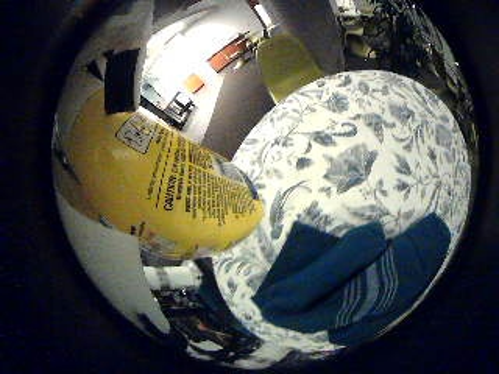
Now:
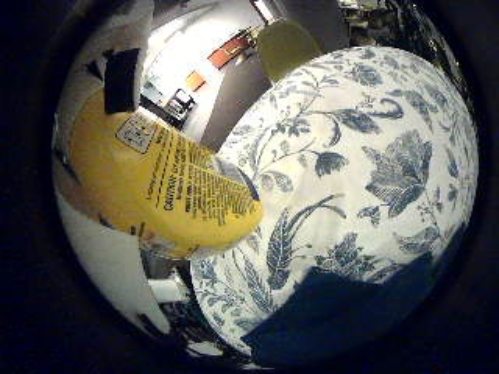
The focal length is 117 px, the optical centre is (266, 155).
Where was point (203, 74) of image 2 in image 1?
[202, 76]
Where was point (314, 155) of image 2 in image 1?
[295, 158]
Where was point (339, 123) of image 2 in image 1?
[311, 140]
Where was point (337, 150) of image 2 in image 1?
[308, 156]
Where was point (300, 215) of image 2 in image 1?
[287, 191]
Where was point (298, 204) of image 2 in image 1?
[286, 185]
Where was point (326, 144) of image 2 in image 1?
[303, 152]
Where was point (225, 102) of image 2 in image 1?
[224, 105]
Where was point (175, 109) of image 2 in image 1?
[175, 112]
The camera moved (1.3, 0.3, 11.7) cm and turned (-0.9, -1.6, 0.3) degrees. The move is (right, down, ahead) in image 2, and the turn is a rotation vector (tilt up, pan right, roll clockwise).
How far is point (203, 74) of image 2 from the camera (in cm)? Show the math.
In image 1: (202, 76)
Lens distortion: too large to triangulate
Estimated depth ≈ 338.9 cm
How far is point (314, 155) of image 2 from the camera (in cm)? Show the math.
In image 1: (295, 158)
Lens distortion: small
With the camera's turn undone = (295, 158) rotated by (0.9, 1.6, -0.3) degrees = (298, 156)
Shift in x = 298 - 314 = -16 px
Pixels from centre = 298 - 266 = 32 px
Depth = (focal length * move right - pixels from centre * move ahead) / shift = (117 * 1.3 - 32 * 11.7) / (-16) = (152.1 - 374.4) / (-16) = -222.3 / (-16) = 13.9 cm
